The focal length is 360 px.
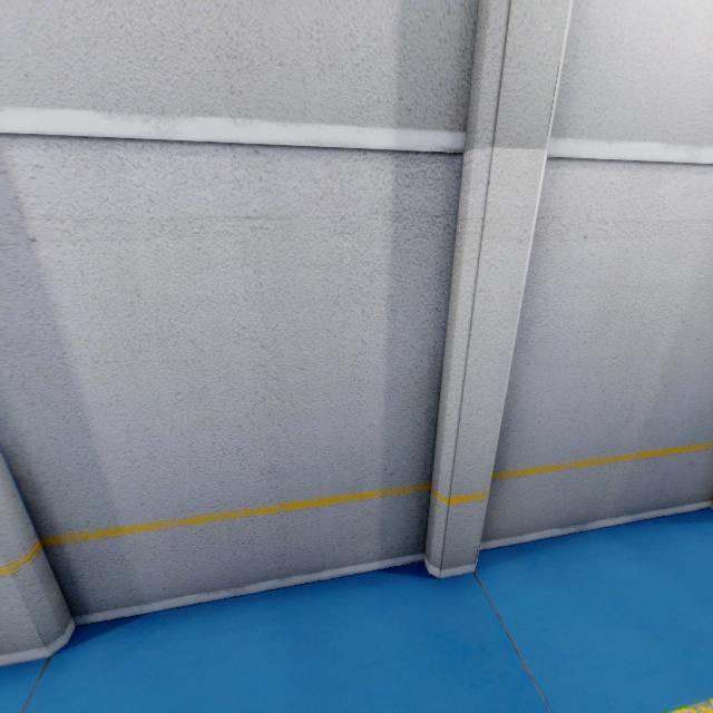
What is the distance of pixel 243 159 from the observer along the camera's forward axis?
7.54 ft

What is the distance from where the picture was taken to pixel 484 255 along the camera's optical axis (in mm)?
2611

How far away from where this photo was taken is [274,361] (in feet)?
9.23

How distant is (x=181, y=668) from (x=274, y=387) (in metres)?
2.53

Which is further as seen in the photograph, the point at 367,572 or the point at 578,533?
the point at 578,533

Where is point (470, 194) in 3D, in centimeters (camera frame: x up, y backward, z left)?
(114, -252, -81)

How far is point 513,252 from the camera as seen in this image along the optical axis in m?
2.65

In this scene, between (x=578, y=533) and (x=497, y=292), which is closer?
(x=497, y=292)

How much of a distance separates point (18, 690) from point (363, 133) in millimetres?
5042

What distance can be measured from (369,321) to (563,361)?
1.97 m

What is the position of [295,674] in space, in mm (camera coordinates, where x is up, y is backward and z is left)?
(-2659, -2980, 508)

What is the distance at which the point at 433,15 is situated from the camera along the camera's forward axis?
7.32 feet

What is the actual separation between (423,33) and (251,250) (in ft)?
5.77

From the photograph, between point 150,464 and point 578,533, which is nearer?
point 150,464

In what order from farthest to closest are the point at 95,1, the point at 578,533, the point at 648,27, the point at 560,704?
the point at 578,533, the point at 560,704, the point at 648,27, the point at 95,1

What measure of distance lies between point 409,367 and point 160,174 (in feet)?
7.38

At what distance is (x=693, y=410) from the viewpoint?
401cm

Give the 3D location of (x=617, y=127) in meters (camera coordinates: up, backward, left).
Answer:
(1.74, -2.71, -1.99)

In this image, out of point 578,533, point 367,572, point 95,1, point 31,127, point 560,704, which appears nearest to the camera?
point 95,1

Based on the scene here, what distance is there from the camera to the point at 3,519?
263cm

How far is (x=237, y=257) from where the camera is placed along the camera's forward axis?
2.50 metres

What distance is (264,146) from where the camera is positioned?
2295mm

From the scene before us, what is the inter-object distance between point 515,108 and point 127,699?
5.19m
